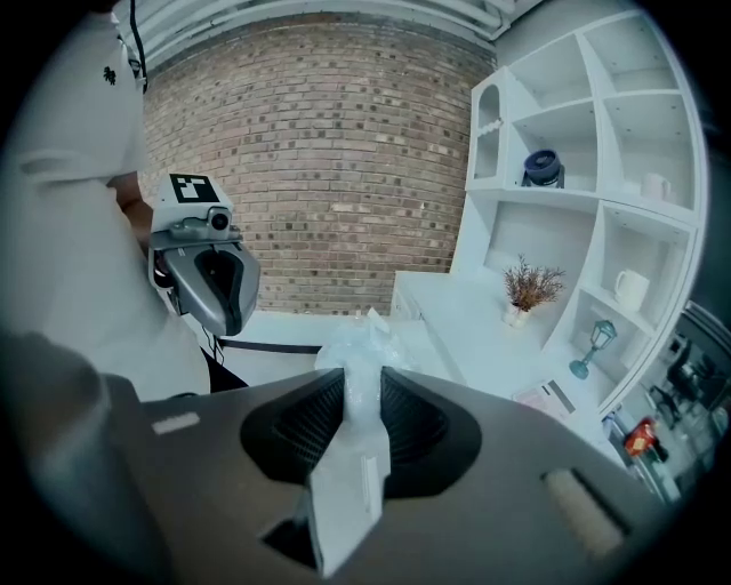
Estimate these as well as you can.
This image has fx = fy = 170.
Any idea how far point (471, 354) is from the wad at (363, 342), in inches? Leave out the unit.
18.3

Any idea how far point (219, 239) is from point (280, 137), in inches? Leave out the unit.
41.1

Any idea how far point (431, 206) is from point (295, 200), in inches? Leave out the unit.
33.0

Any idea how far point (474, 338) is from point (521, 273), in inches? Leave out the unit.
13.2

